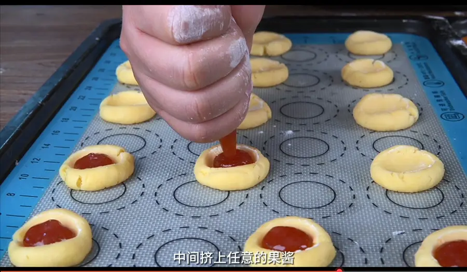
Please estimate the real-world length of the indented dough ball at x=299, y=256, taking its longest visible dimension. [millimeters] Just the number.
43
Distance of the indented dough ball at x=299, y=256 from the lens? [millimeters] Just the number.
379
